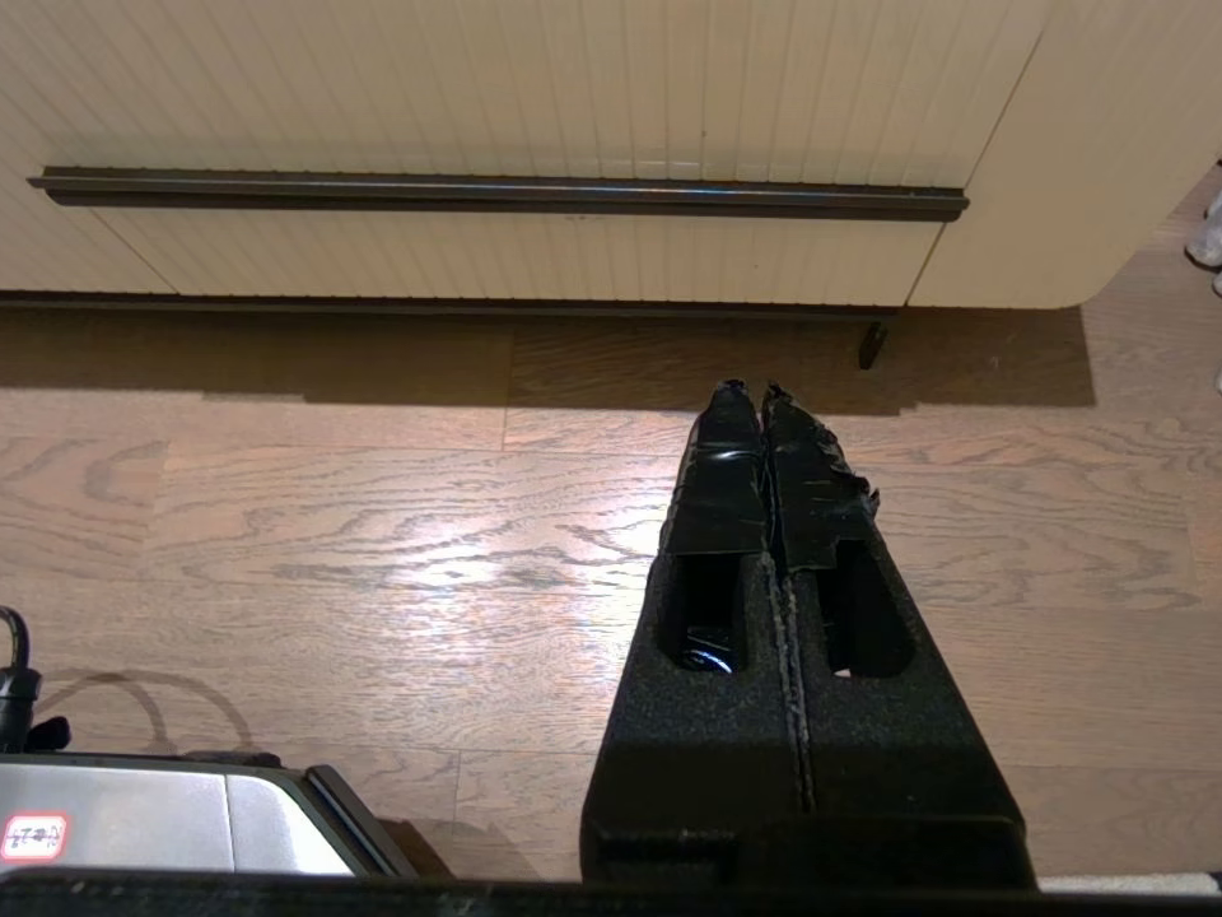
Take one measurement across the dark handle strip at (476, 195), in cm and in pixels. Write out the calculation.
True span ≈ 59.1 cm
Endpoints: (33, 186), (966, 205)
Apparent span = √((966 - 33)² + (205 - 186)²) = 933 px
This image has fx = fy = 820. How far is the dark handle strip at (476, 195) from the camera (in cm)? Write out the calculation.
Distance = focal length · true span / apparent span = 820 · 59.1 / 933 = 51.9 cm
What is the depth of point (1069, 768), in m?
0.671
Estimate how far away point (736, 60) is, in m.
0.429
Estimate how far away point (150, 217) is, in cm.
56.9
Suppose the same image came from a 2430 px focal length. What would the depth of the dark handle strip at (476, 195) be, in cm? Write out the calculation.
Distance = focal length · true span / apparent span = 2430 · 59.1 / 933 = 153.9 cm
